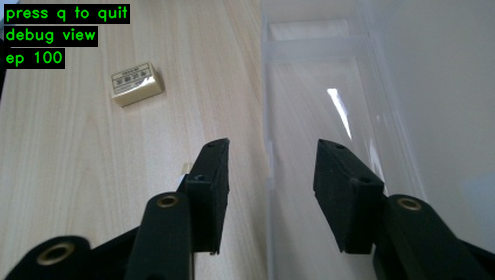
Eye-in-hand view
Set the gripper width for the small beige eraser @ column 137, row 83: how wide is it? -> 3.3 centimetres
